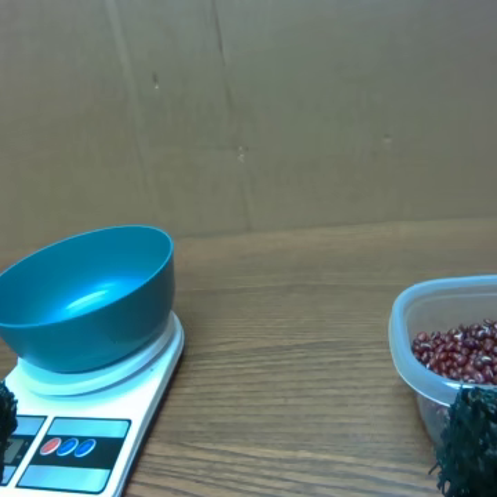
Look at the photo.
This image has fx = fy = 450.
If you faced the camera, which of your ears, right or left, would be farther from the white scale located at (86, 412)?
Left.
Starting at the middle of the photo, does the path to the bowl located at (109, 309) head away from or towards the right border?
Away from.
If we cropped this photo down to only its left half, would the part of the white scale located at (86, 412) still be in it?
Yes.
